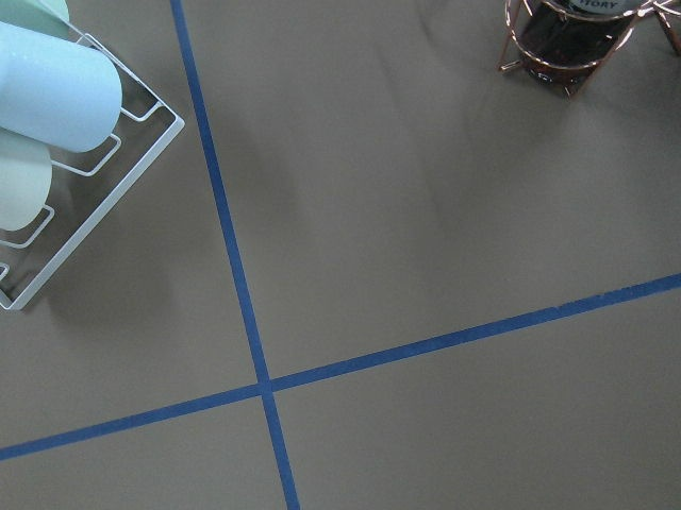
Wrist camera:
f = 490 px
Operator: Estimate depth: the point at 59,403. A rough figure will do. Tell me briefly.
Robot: The point at 59,403 sits 42 cm from the camera.
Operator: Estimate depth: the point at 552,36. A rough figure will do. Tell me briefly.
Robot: The point at 552,36 sits 32 cm from the camera.
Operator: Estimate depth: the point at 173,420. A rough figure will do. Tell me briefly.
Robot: The point at 173,420 sits 40 cm from the camera.
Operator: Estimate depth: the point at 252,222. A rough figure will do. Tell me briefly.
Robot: The point at 252,222 sits 41 cm from the camera.
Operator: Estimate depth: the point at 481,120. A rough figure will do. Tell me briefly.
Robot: The point at 481,120 sits 39 cm from the camera.
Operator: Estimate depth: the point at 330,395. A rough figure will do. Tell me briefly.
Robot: The point at 330,395 sits 39 cm from the camera.
